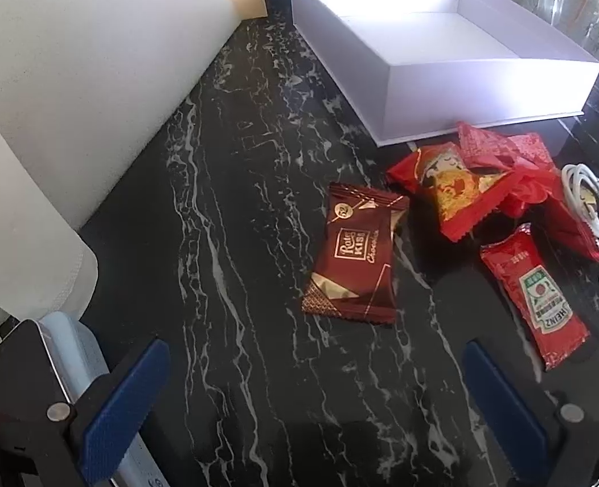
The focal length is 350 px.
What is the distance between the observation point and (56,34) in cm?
13.7

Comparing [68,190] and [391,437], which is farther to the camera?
[68,190]

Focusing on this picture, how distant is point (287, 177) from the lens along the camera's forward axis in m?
0.21

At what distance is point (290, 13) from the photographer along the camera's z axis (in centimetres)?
35.7

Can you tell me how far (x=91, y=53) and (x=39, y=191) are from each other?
0.10m

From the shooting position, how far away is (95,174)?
0.650ft

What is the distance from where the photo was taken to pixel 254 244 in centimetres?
18.3

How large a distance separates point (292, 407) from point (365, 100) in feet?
0.61

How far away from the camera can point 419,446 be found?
12.2 centimetres

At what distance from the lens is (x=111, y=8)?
17.3cm

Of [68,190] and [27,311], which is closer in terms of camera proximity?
[27,311]

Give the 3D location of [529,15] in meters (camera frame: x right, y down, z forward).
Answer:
(0.233, -0.233, 0.242)

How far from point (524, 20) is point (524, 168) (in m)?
0.24

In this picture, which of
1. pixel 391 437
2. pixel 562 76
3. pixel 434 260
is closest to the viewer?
pixel 391 437

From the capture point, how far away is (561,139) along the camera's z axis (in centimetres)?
21.4

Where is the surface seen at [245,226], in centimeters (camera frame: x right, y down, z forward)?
(-2.9, -0.9, 18.9)

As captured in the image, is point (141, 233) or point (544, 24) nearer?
point (141, 233)

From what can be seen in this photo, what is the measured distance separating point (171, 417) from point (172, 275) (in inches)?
2.88

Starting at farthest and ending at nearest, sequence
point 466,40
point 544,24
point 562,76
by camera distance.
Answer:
point 466,40 → point 544,24 → point 562,76

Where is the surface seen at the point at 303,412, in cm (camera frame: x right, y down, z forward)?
(0.1, 7.1, 13.5)

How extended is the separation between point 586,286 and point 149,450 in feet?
0.80

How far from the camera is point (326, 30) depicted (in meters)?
0.24

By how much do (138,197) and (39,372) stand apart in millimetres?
131
